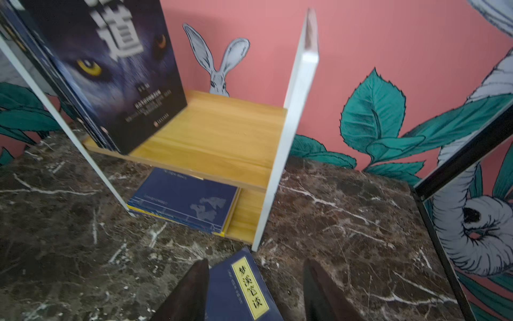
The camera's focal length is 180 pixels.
1. If the navy book located at (187, 199) and the dark book located at (105, 41) were lined up directly in front of the lens without changing how far each is from it, which would stay fully visible, the navy book located at (187, 199) or the dark book located at (105, 41)?
the dark book
2. Sliding a ruler held flat across the picture from its top edge downward, which of the navy book located at (187, 199) or the dark book located at (105, 41) does the ruler reach first?
the dark book
3. After a quarter turn counterclockwise, is the navy book located at (187, 199) above or below the dark book located at (105, 41)?
above
4. Compared with the dark book located at (105, 41), does the navy book located at (187, 199) need the focus ring turned more toward minimum focus?
no
5. Tapping the navy book located at (187, 199) on its left side as the camera sees it: will that move the navy book located at (187, 199) away from the dark book located at (105, 41)?
yes
6. Scanning the photo bottom row first and moving up, which gets encountered earlier, the dark book located at (105, 41) or the navy book located at (187, 199)?
the navy book
